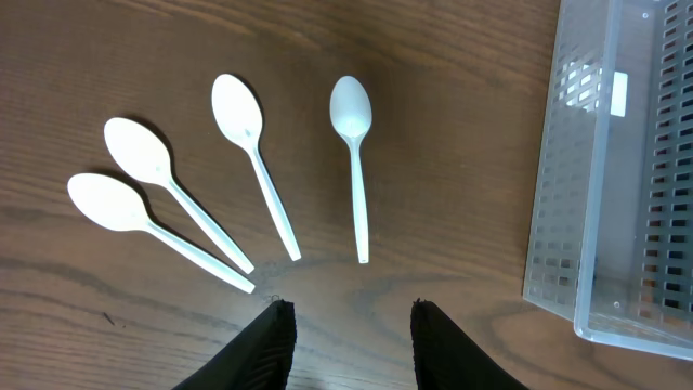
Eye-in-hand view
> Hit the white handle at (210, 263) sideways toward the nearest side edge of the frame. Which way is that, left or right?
left
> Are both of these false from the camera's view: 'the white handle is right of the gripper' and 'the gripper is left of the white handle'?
yes
